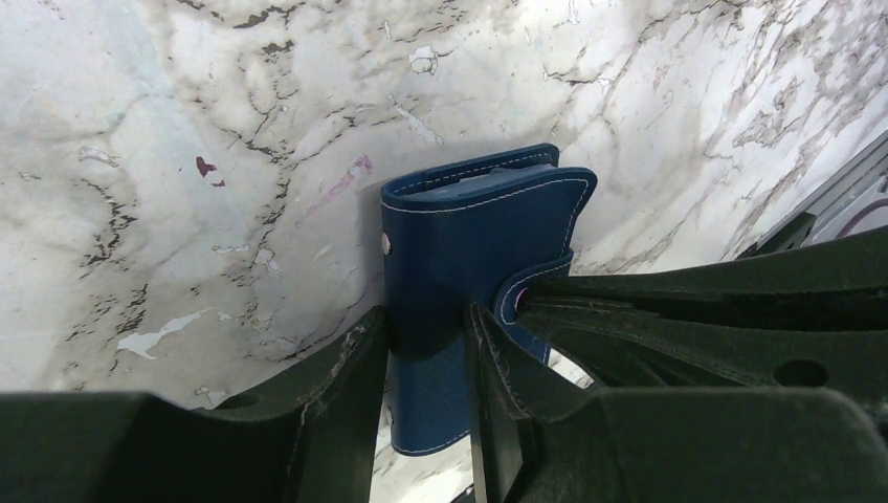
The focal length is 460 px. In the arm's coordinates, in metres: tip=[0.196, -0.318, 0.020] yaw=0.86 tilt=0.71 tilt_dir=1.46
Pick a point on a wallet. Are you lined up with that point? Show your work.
Wallet: at (479, 214)
Where the gripper would land, going straight down: (426, 314)
Gap right in the image ≈ 0.013 m
Gap up in the image ≈ 0.035 m
Image right, in the arm's axes = (cos(yaw), sin(yaw)) = (cos(0.86), sin(0.86)) = (0.652, 0.758)
Image up, in the arm's axes = (-sin(yaw), cos(yaw)) = (-0.758, 0.652)
Move = gap right × image right + gap up × image up = 0.013 × (0.652, 0.758) + 0.035 × (-0.758, 0.652) = (-0.018, 0.033) m
Target = tip + move = (0.196, -0.318) + (-0.018, 0.033) = (0.178, -0.285) m
Length of the move = √((-0.018)² + 0.033²) = 0.038 m
Lined up (within 0.02 m)? 0.038 ≥ 0.02, so no
